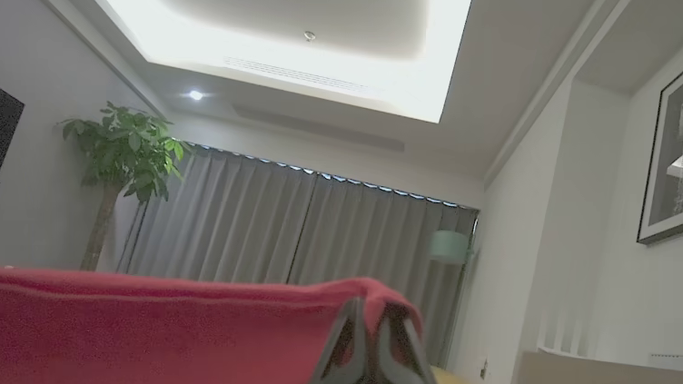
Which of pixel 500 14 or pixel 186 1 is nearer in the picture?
pixel 500 14

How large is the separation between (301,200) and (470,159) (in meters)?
1.531

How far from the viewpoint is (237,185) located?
4.254m

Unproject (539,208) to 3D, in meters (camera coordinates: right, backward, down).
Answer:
(0.925, -2.064, 0.073)

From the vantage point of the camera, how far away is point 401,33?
2.879m

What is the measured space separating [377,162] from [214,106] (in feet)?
5.102

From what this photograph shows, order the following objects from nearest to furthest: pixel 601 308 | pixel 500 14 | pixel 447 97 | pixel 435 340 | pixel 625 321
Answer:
pixel 625 321
pixel 601 308
pixel 500 14
pixel 447 97
pixel 435 340

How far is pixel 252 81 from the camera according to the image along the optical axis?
3667 mm

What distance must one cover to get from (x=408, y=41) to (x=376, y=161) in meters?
1.401

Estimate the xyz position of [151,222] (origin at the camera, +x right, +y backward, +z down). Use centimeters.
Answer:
(-173.8, -421.5, 29.2)

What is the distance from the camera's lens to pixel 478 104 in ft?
9.796

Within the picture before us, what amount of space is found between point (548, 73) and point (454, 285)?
1950 millimetres

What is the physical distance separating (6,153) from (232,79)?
1.615 metres

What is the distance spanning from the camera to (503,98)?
9.325 feet

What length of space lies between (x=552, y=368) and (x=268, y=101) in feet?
10.240

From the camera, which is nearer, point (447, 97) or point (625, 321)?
point (625, 321)

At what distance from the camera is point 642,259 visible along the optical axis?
4.965 feet

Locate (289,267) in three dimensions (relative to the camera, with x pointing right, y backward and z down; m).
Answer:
(-0.464, -3.963, 0.669)

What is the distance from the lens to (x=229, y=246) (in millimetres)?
4071

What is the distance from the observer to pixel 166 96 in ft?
14.423

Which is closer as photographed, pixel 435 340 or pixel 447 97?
pixel 447 97

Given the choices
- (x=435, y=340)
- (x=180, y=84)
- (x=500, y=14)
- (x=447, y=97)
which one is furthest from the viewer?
(x=180, y=84)

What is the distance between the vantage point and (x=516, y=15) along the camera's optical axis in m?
2.212
